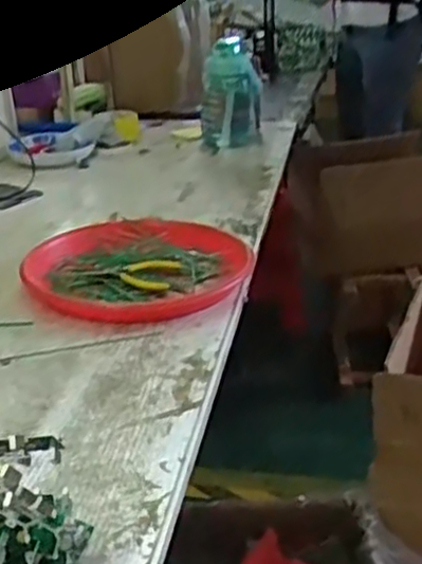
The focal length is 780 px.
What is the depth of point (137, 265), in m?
1.00
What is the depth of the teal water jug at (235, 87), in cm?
163.2
